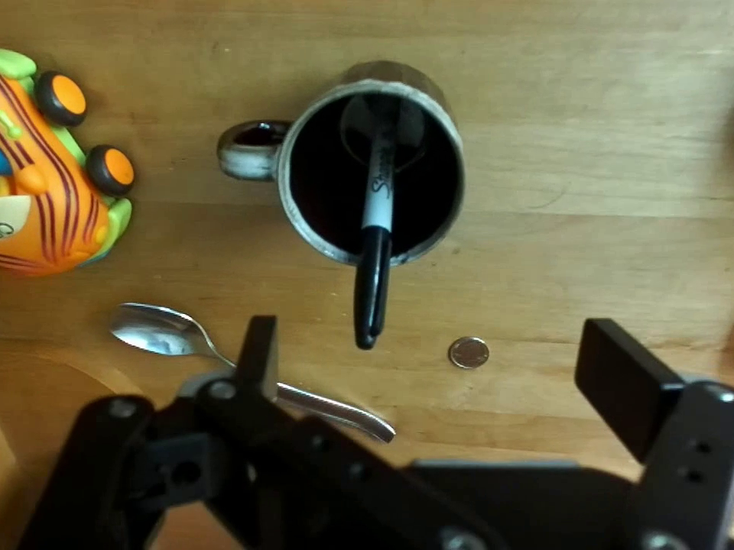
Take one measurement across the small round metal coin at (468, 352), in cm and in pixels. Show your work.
Physical span ≈ 2.6 cm
Edge pixels: (448, 348), (488, 357)
Apparent span = √((488 - 448)² + (357 - 348)²) = 41 px
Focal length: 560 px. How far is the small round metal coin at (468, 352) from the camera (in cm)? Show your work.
Depth = focal length · physical span / apparent span = 560 · 2.6 / 41 = 35.5 cm
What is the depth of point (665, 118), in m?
0.269
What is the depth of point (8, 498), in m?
0.449
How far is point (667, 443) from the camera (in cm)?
9.2
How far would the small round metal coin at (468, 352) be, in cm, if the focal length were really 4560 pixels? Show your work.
Depth = focal length · physical span / apparent span = 4560 · 2.6 / 41 = 289.2 cm
